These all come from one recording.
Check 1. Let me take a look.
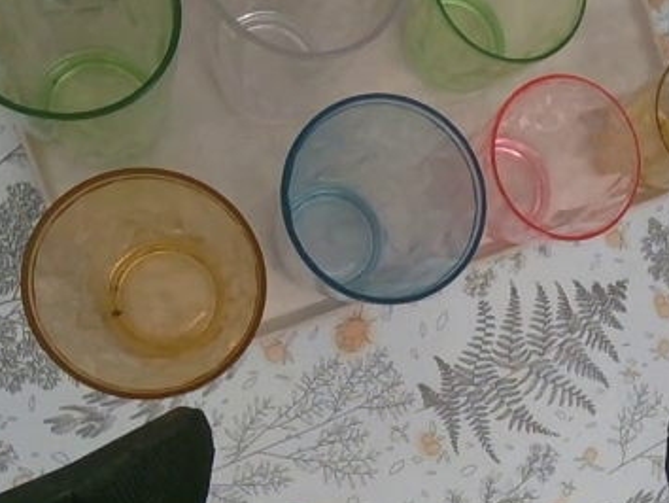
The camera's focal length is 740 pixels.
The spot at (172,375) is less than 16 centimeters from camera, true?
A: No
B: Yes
A
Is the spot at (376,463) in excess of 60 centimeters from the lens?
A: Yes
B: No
B
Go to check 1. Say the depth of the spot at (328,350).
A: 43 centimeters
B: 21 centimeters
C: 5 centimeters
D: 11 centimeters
A
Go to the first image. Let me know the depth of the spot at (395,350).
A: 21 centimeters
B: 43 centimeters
B
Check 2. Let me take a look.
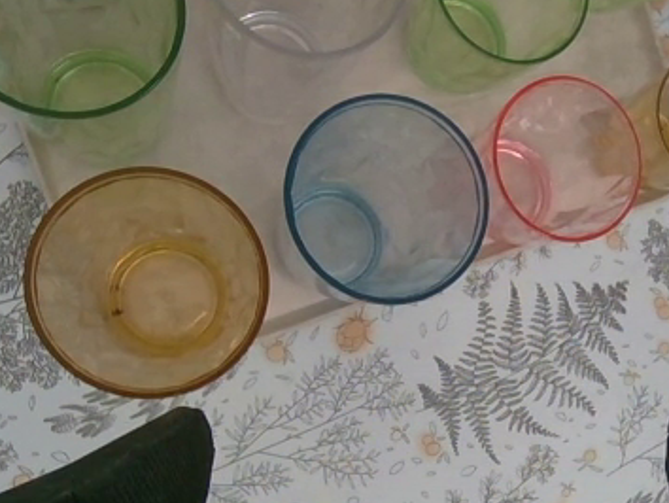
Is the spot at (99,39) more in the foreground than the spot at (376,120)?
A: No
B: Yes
A
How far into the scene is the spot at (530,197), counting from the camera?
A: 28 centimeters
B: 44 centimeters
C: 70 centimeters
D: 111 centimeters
B
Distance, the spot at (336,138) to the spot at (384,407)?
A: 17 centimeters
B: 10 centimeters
A
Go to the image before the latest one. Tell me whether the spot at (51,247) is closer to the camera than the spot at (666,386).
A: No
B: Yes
B
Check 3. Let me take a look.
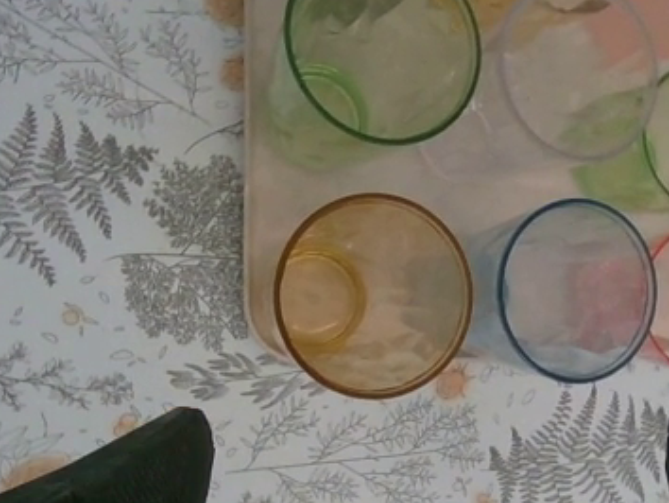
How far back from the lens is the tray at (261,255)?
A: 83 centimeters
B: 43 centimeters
B
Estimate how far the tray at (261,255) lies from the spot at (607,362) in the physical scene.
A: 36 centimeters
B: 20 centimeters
B
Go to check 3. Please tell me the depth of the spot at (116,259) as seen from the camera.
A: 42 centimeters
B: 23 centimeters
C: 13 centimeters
A
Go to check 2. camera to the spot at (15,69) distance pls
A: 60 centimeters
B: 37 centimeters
B
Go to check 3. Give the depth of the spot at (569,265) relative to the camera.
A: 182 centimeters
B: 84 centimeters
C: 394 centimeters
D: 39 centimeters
D
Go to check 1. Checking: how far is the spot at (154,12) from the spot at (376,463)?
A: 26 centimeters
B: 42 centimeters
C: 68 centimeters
A
